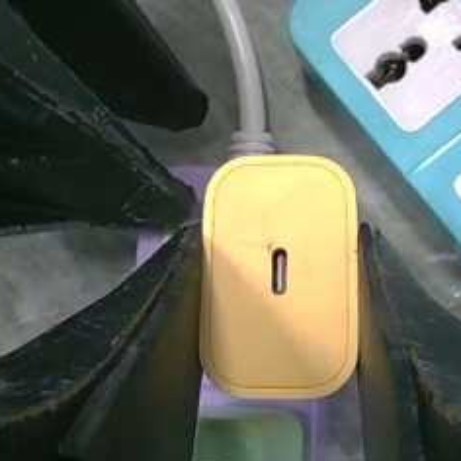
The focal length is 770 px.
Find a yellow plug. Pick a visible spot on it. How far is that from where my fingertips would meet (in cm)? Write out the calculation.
Where the fingertips would meet: pixel (279, 247), depth ≈ 14.9 cm
Yellow plug: pixel (278, 213), depth ≈ 13.7 cm
Ahead = object depth − fingertip depth = 13.7 − 14.9 = -1.2 cm
Right of the fingertips ≈ 0.0 cm
Down from the fingertips ≈ -0.7 cm
Distance = √(ahead² + right² + down²) = √((-1.2)² + 0.0² + (-0.7)²) = 1.4 cm
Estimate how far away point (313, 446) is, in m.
0.187
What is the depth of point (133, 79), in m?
0.206
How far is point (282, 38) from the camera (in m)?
0.235
